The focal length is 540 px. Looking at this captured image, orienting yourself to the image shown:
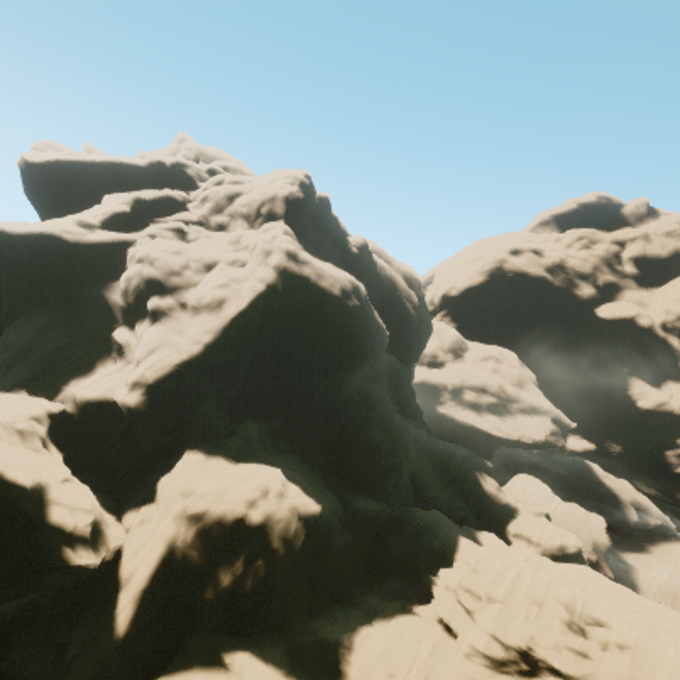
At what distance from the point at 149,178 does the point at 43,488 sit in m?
43.2

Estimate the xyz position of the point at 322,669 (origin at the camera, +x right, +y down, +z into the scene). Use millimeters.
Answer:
(-880, 16087, 24448)

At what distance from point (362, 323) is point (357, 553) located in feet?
62.0

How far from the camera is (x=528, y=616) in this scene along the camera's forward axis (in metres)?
26.7

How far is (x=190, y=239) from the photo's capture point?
1954 inches

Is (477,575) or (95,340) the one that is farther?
(95,340)

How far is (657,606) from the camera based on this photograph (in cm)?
3647

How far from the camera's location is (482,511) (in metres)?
51.3

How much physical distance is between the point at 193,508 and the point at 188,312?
17.1 metres

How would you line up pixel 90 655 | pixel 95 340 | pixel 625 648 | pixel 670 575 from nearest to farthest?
1. pixel 90 655
2. pixel 625 648
3. pixel 95 340
4. pixel 670 575

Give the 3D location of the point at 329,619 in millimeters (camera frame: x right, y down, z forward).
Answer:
(-615, 15365, 27791)

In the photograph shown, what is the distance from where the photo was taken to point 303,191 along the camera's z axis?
5519 cm

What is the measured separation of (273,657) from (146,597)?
681 centimetres

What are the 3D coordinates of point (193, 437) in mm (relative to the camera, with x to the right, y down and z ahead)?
(-9187, 6212, 33387)

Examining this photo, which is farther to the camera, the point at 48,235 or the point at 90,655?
the point at 48,235

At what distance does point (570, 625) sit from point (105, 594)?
24106mm

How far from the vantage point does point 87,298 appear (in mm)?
43412

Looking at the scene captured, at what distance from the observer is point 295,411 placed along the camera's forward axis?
40.4m

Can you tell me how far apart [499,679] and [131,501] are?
72.5 ft

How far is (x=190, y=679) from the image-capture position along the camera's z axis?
2233 cm

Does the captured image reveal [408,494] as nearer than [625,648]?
No

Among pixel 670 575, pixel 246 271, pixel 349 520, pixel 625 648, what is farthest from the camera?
pixel 670 575

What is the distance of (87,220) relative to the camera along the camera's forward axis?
46801mm
